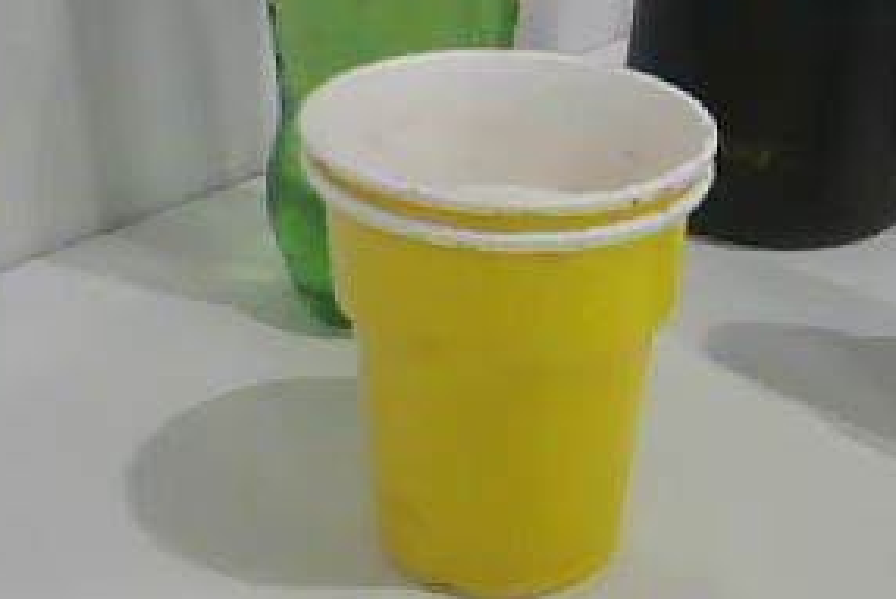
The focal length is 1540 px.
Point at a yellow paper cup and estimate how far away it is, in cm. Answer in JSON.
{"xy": [499, 337], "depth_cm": 24.7}
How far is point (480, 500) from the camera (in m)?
0.268
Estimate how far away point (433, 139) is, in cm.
28.8
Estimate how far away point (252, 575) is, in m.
0.280
